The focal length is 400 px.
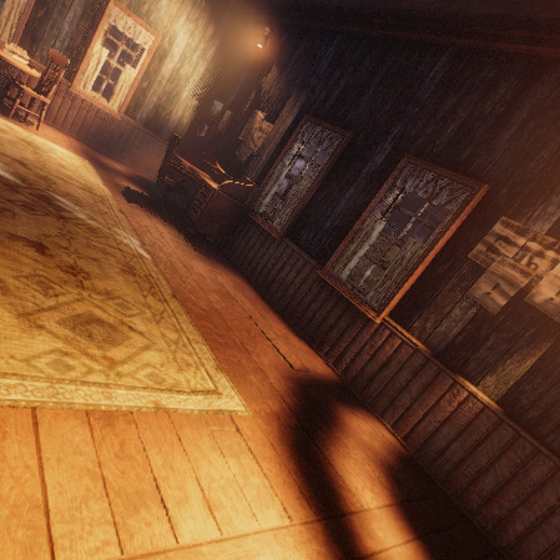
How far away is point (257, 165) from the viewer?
671 cm

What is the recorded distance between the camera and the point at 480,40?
15.2ft

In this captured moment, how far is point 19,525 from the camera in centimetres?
123

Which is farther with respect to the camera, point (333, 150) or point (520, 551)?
point (333, 150)

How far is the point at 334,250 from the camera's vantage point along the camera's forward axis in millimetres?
5197

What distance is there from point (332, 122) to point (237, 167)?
6.36 feet

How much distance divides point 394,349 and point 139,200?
4426 mm

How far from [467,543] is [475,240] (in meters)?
2.61

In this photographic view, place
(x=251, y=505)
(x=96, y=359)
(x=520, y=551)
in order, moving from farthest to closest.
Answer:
(x=520, y=551) > (x=96, y=359) > (x=251, y=505)

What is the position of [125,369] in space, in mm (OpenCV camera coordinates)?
(-908, 525, 2229)

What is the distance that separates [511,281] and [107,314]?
11.4 feet

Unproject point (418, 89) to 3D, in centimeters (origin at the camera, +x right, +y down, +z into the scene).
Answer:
(163, -230, 508)

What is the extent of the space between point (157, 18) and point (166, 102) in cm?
147

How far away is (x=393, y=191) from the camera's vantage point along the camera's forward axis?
191 inches

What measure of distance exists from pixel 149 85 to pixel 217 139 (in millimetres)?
1791

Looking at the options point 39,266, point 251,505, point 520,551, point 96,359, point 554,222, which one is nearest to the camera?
point 251,505

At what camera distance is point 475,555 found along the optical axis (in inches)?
118

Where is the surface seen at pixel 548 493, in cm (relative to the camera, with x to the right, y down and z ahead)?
(200, 161, 324)

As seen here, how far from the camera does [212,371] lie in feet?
9.38

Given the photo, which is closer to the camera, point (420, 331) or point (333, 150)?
point (420, 331)

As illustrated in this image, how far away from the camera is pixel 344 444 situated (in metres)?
3.24

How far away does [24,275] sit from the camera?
239 centimetres
